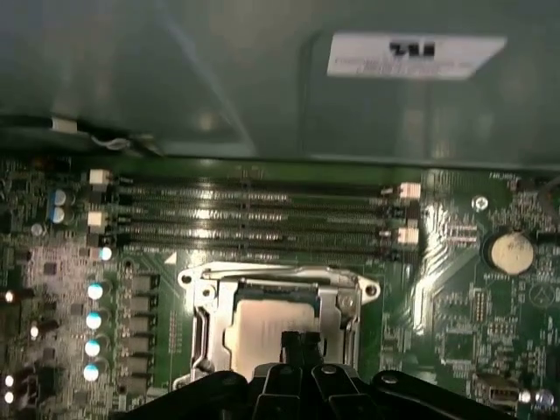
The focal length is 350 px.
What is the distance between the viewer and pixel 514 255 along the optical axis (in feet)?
0.54

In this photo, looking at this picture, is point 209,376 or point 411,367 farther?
point 411,367

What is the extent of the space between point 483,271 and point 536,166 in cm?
5.6

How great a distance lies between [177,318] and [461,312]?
0.473ft

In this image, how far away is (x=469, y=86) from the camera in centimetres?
7.9

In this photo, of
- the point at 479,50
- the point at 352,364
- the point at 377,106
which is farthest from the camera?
the point at 352,364

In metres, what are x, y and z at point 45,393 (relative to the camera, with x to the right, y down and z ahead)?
(-0.121, 0.093, 0.178)

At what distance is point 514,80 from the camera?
7.5 centimetres

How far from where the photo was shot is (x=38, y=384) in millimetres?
172

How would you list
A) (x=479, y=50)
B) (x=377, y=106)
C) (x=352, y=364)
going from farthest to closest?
(x=352, y=364) > (x=377, y=106) > (x=479, y=50)

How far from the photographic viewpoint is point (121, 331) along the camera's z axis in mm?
180

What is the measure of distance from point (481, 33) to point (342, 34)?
0.075ft

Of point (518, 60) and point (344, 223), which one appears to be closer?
point (518, 60)

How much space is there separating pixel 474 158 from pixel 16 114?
19.0 centimetres

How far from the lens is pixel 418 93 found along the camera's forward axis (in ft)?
0.28

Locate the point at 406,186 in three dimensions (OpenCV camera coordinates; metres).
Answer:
(0.058, -0.012, 0.158)

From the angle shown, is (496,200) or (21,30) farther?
(496,200)

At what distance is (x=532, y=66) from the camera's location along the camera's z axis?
0.07 meters

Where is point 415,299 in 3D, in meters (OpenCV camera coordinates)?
(0.069, 0.043, 0.173)

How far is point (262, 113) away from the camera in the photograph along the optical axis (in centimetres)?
10.8

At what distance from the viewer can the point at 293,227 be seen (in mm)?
176

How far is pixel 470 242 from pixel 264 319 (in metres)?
0.11

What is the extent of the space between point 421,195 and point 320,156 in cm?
5.5
